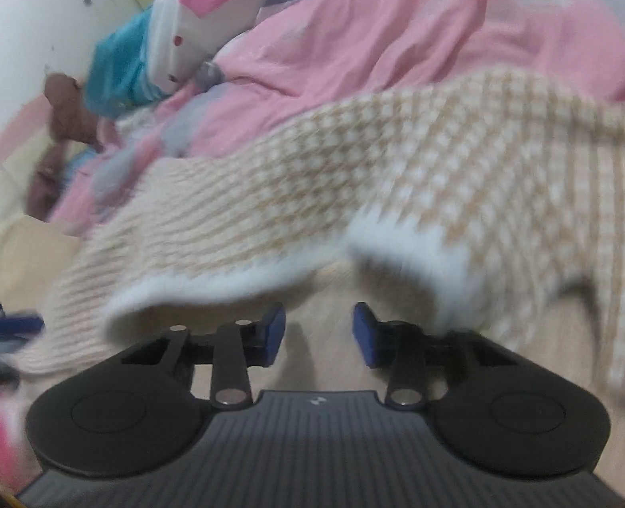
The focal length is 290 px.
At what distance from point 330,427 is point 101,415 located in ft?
0.152

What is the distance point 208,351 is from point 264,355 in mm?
19

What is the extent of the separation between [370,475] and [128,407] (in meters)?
0.048

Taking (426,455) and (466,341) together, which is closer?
(426,455)

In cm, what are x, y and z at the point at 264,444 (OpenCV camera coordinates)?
(-0.9, 3.4, 4.4)

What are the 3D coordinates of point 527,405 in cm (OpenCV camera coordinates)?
(4.5, 3.3, 4.5)

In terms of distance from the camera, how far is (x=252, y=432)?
4.7 cm

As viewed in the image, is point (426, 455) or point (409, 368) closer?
point (426, 455)

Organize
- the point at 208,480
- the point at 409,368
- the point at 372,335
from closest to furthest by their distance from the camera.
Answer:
1. the point at 208,480
2. the point at 409,368
3. the point at 372,335

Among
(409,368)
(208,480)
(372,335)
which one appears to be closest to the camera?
(208,480)

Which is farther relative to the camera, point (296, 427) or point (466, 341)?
point (466, 341)

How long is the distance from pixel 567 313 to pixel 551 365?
3.4 cm

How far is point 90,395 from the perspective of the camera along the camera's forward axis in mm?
46

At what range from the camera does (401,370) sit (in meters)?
0.068

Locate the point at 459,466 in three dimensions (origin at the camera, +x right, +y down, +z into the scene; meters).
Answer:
(0.025, 0.037, 0.036)

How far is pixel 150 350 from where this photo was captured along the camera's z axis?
0.075 m

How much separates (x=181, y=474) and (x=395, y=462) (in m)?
0.036

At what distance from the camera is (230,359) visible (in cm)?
7.4

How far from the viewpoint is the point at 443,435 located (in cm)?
4.3

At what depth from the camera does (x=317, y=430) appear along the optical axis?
0.048 meters

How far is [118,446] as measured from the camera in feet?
0.119

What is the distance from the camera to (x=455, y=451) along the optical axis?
0.040 m

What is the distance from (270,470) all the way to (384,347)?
0.058 meters
